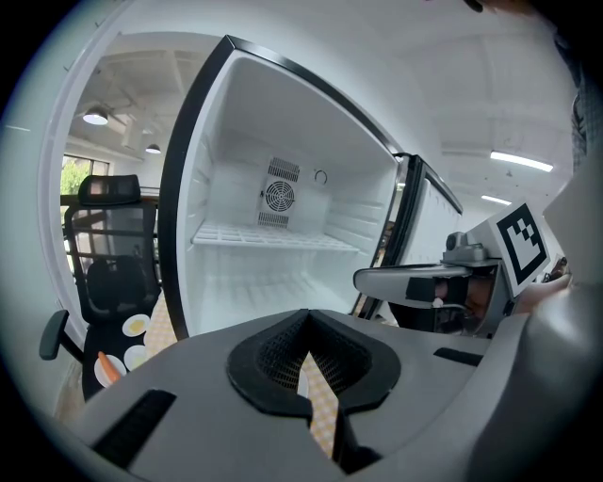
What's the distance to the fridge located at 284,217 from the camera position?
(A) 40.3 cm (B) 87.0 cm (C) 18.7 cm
(A) 40.3 cm
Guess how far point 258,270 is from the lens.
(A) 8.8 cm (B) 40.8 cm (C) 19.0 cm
(B) 40.8 cm
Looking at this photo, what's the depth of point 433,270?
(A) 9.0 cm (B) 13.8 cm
(A) 9.0 cm
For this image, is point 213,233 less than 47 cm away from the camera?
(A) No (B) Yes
(B) Yes
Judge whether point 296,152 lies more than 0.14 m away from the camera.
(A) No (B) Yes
(B) Yes
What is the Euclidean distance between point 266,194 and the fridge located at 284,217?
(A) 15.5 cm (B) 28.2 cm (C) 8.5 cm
(C) 8.5 cm
